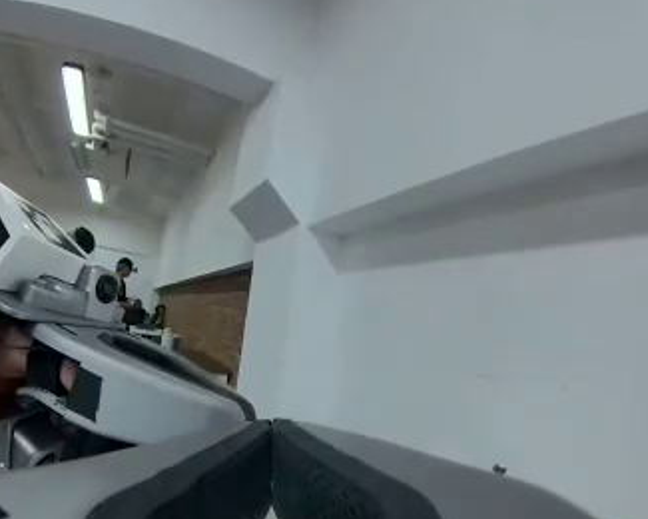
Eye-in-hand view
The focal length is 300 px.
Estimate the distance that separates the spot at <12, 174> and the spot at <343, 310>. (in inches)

about 295.8 inches

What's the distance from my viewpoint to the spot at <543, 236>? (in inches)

about 25.4 inches

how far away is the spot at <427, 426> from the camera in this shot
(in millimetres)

about 759 millimetres

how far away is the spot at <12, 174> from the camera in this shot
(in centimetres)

about 422.6 centimetres

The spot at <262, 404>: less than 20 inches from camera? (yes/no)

no

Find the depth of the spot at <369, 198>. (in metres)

about 0.921 metres

